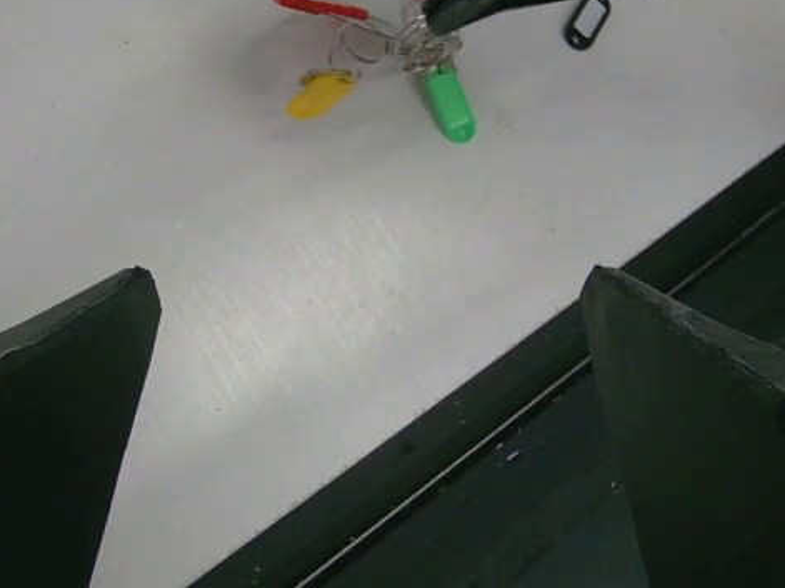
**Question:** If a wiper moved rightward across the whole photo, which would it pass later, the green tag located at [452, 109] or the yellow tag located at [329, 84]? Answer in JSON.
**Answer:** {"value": "the green tag"}

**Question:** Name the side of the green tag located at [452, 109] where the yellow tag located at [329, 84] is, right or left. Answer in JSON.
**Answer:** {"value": "left"}

